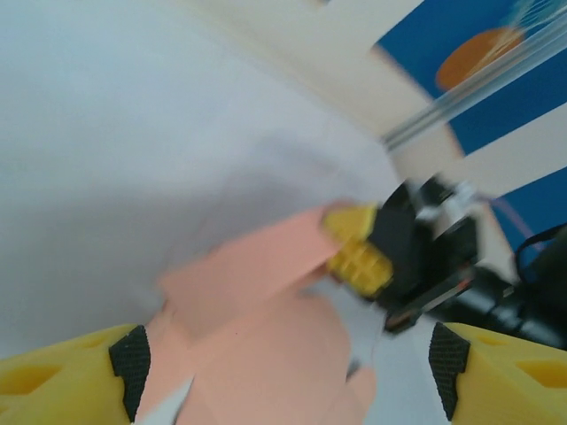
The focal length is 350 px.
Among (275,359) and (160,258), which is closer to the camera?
(160,258)

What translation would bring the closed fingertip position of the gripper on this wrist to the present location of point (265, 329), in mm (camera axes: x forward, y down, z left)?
(221, 72, 18)

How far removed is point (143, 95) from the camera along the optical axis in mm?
343

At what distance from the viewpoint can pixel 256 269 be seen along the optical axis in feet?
0.67

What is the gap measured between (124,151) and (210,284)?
17.5 cm

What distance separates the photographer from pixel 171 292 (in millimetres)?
172

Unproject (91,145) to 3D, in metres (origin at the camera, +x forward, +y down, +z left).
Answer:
(0.277, -0.053, 0.154)

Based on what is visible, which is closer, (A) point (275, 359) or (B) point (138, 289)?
(B) point (138, 289)

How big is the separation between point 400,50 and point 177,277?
0.61 m

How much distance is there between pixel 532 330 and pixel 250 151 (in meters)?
0.32

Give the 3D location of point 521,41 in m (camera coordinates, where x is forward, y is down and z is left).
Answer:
(0.668, -0.331, -0.460)

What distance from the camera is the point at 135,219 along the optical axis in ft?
0.90

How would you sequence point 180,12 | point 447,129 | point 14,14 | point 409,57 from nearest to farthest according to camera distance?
point 14,14 < point 180,12 < point 409,57 < point 447,129

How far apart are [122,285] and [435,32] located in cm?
64.2

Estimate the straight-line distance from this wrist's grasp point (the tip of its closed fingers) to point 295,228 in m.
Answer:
0.16

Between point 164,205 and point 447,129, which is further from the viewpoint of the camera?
point 447,129

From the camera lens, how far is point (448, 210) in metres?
0.29

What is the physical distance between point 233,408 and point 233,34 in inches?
19.47

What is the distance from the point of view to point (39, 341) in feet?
0.65

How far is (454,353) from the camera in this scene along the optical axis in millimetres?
82

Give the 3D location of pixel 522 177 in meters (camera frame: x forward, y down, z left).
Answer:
(0.658, -0.066, -0.455)

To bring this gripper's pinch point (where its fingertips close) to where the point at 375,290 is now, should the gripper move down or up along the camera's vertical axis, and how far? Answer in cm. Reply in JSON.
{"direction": "down", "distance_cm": 2.3}

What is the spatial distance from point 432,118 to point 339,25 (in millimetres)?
351

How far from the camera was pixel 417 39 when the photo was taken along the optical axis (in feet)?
2.01

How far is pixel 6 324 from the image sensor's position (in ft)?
0.62

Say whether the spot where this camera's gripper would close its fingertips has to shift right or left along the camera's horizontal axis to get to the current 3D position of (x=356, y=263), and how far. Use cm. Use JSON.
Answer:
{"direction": "right", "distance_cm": 5.1}

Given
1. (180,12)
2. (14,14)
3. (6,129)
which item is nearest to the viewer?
(6,129)
